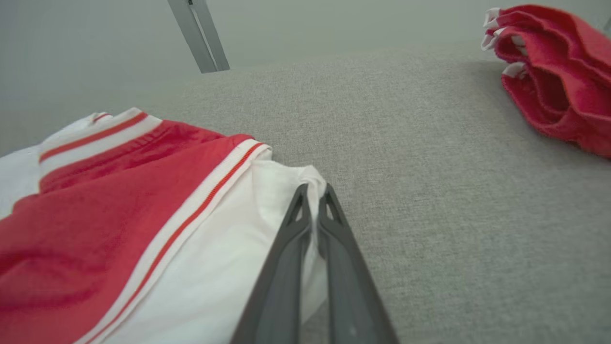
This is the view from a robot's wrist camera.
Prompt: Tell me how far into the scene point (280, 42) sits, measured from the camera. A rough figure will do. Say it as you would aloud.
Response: twenty-two inches

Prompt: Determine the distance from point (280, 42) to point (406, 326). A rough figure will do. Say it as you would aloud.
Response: twenty-three inches

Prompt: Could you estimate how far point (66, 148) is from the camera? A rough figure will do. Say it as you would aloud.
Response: seven inches

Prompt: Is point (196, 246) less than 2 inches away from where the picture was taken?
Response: no

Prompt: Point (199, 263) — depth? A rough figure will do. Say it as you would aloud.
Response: five inches

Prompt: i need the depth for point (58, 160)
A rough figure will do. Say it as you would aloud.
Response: seven inches

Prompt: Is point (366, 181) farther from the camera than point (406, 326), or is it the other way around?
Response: point (366, 181)

